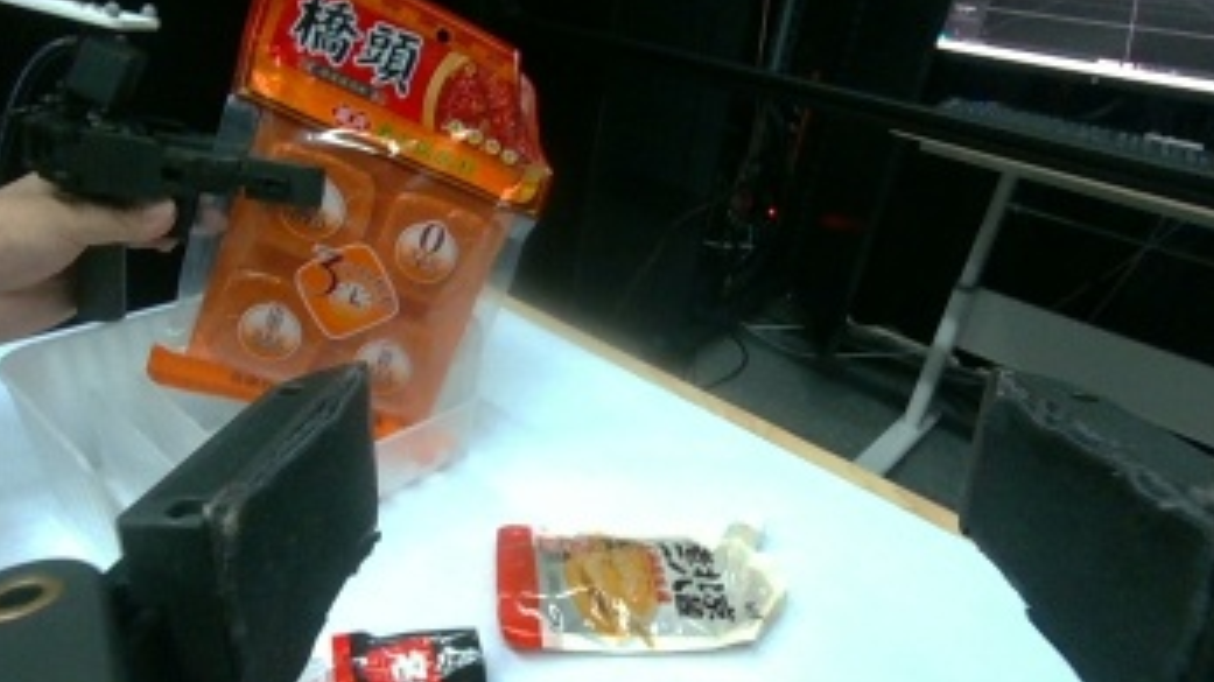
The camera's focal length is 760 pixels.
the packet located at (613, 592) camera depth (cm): 40.1
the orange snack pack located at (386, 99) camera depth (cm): 42.6
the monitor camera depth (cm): 127.3
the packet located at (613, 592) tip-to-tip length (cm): 15.7
